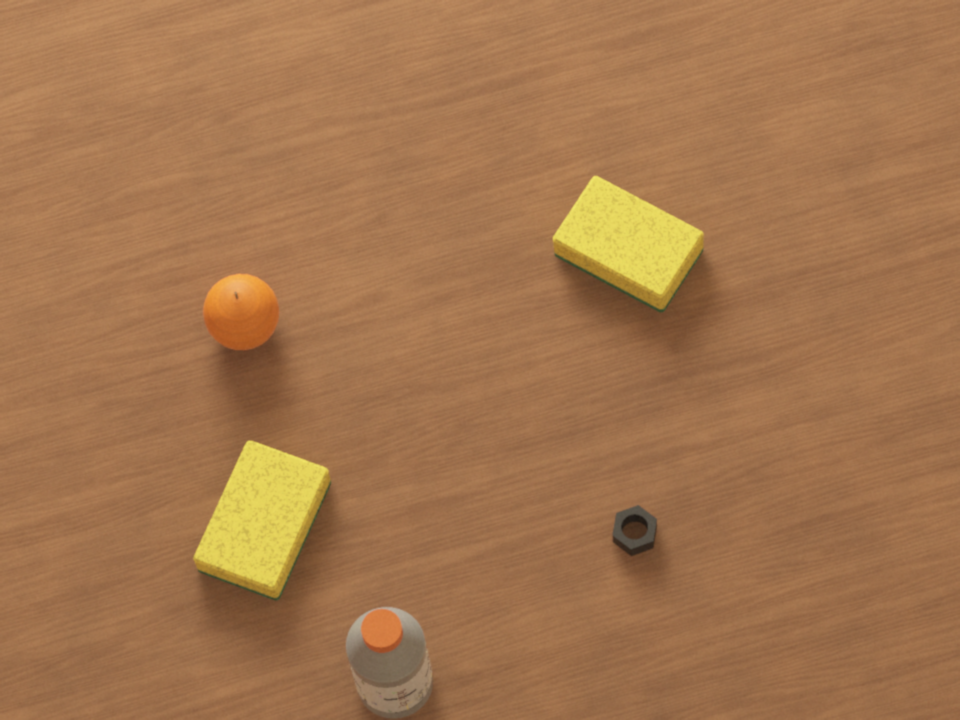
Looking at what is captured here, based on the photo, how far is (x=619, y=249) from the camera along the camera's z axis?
2.928 m

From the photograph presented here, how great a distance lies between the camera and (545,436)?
2.904 m

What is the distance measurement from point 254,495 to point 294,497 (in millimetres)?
31

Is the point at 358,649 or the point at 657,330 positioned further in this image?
the point at 657,330

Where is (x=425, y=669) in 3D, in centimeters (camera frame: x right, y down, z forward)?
(-4.1, 23.3, 277.2)

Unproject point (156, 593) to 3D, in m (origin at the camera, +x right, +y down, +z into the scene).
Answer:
(-0.252, 0.182, 2.871)

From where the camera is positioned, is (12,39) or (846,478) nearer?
(846,478)

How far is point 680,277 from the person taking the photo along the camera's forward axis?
2931 millimetres

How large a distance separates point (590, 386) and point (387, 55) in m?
0.342

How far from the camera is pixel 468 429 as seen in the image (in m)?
2.910

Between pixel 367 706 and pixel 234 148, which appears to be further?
pixel 234 148

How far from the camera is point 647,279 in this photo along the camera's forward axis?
114.83 inches

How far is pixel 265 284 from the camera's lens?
2.925 m

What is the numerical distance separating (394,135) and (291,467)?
311 millimetres

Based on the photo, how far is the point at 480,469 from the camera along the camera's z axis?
2896 millimetres

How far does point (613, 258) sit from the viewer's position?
2.926 m

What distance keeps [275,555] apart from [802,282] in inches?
18.74
